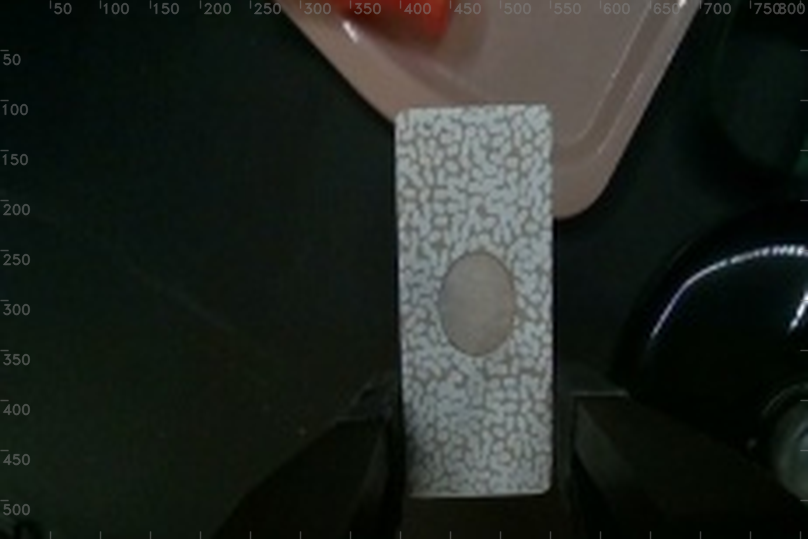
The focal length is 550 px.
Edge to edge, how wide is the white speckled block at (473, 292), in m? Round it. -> The white speckled block at (473, 292): about 0.03 metres.
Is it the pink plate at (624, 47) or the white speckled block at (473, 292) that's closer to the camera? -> The white speckled block is nearer the lens.
